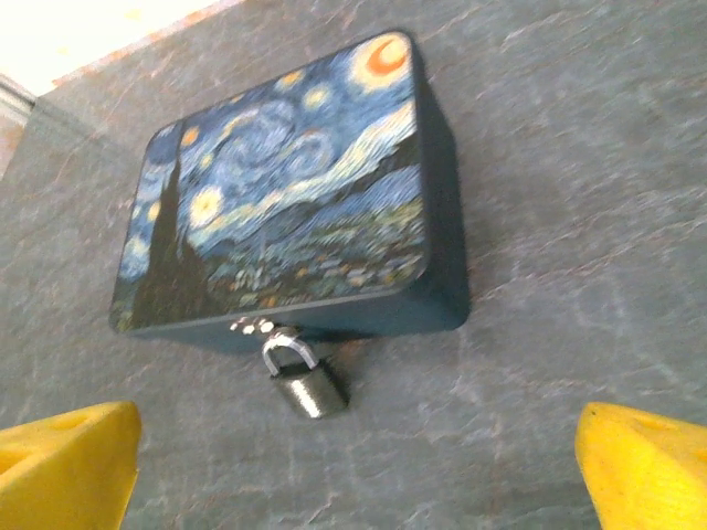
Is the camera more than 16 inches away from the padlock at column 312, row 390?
no
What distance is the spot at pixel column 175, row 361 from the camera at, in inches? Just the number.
11.5
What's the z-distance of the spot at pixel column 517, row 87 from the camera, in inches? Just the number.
9.6
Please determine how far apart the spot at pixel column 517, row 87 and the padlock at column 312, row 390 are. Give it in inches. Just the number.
7.9
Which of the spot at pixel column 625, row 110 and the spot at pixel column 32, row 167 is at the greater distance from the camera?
spot at pixel column 32, row 167
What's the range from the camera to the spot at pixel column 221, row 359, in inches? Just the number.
10.8
